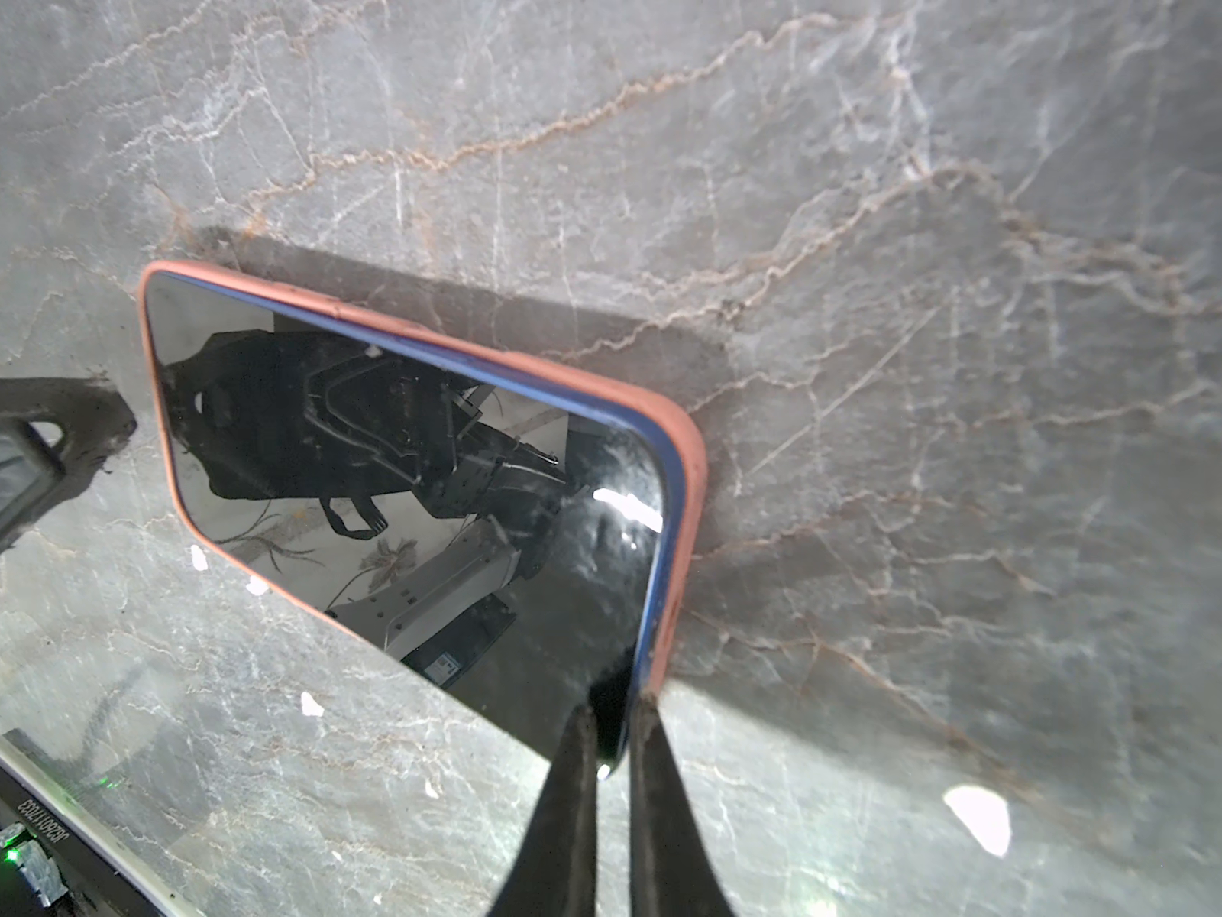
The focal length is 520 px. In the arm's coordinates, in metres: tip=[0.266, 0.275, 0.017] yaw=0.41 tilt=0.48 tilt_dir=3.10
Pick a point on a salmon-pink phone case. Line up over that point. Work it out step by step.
Salmon-pink phone case: at (662, 418)
Where the gripper would land: (641, 672)
Offset right in the picture ≈ 0.006 m
Offset up in the picture ≈ 0.053 m
Picture right, in the arm's axes = (cos(yaw), sin(yaw)) = (cos(0.41), sin(0.41)) = (0.917, 0.399)
Picture up, in the arm's axes = (-sin(yaw), cos(yaw)) = (-0.399, 0.917)
Move = offset right · picture right + offset up · picture up = 0.006 · (0.917, 0.399) + 0.053 · (-0.399, 0.917) = (-0.016, 0.051) m
Target = tip + move = (0.266, 0.275) + (-0.016, 0.051) = (0.250, 0.326) m
Length of the move = √((-0.016)² + 0.051²) = 0.053 m
Lined up before the move (within 0.02 m)? 0.053 ≥ 0.02, so no
